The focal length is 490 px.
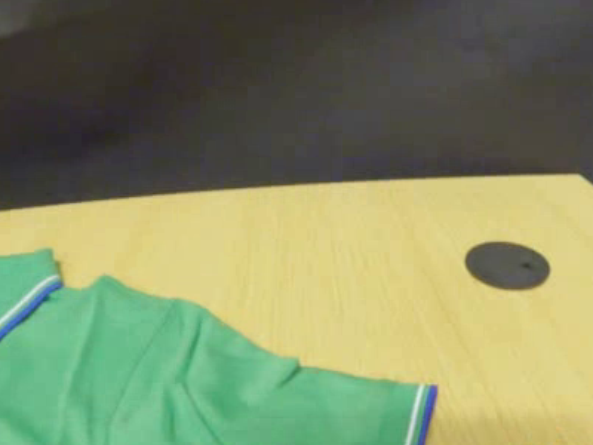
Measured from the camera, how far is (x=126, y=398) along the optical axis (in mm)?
196

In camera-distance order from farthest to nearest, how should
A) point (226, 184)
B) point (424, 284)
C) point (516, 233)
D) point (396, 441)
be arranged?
point (226, 184) → point (516, 233) → point (424, 284) → point (396, 441)

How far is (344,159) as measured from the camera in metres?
0.41

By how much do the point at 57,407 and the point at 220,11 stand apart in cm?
32.4

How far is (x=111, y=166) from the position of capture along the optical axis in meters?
0.43

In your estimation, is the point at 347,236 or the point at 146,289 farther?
the point at 347,236

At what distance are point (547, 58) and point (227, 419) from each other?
37.5cm

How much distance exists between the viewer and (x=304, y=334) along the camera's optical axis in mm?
233

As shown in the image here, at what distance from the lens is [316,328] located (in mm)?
235

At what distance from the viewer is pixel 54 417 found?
0.18 metres

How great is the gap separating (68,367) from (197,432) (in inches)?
3.17

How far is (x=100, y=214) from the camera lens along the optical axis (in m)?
0.39

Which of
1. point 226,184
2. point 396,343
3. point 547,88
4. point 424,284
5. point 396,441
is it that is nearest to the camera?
point 396,441

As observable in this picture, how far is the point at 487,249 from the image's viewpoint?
0.943 ft

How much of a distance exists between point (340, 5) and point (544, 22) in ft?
0.55

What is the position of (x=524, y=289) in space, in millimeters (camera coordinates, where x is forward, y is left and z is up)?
(247, -129, -44)

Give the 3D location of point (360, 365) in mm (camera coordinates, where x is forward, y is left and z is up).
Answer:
(209, -28, -75)

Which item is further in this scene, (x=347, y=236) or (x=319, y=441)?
(x=347, y=236)

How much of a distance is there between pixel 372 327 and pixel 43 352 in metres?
0.18

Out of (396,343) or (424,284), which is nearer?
(396,343)

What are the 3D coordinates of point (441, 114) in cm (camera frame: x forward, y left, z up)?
(38.0, -11.8, 10.5)

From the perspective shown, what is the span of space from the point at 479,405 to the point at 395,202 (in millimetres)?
208

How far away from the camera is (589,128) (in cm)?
35.9
